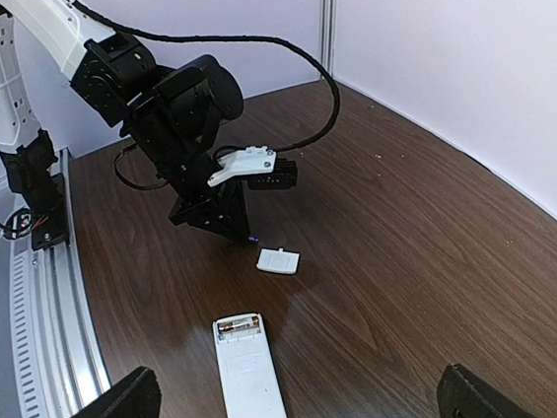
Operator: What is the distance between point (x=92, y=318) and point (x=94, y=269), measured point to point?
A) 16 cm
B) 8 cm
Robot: B)
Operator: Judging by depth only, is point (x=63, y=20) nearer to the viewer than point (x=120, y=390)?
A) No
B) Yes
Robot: A)
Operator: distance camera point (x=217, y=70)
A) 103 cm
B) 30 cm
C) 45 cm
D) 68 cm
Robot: B)
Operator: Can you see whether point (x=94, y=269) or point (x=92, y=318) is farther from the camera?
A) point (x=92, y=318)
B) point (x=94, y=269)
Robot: B)
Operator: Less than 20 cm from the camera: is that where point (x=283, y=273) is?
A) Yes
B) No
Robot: B)
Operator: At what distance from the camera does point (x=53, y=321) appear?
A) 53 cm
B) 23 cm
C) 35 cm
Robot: C)
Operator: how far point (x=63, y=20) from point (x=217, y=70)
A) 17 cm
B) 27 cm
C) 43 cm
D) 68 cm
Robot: A)
